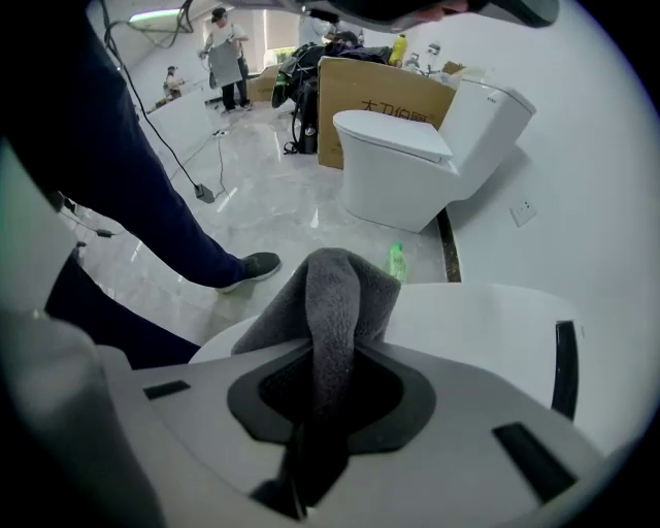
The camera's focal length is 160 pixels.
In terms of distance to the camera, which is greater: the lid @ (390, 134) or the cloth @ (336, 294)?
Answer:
The lid.
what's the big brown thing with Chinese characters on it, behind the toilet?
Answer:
a cardboard box
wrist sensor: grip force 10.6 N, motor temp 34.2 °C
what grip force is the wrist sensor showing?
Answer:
The grip force is 10.6 N.
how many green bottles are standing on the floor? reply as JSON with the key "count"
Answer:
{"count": 1}
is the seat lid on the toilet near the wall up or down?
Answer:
The lid is down.
